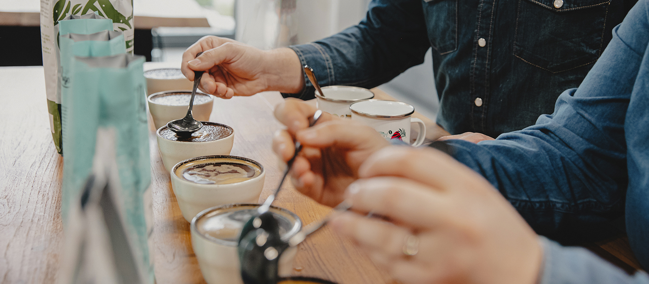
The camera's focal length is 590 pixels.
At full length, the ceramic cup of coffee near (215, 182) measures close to 0.096 m.
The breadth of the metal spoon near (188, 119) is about 0.044 m.
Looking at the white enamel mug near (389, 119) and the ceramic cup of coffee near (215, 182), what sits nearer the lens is the ceramic cup of coffee.
